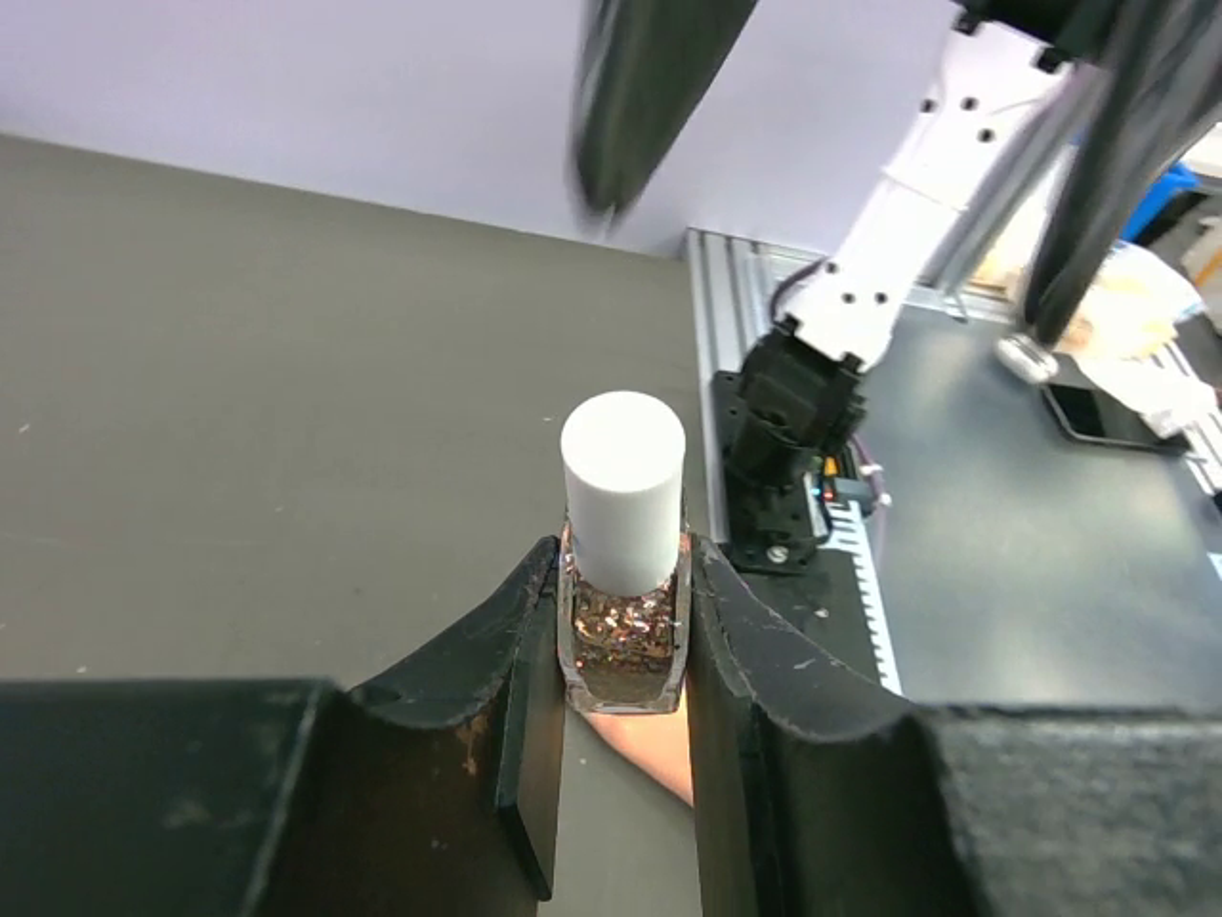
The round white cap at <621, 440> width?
Something like 0.6 in.

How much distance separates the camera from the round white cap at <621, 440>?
Its depth is about 3.6 in.

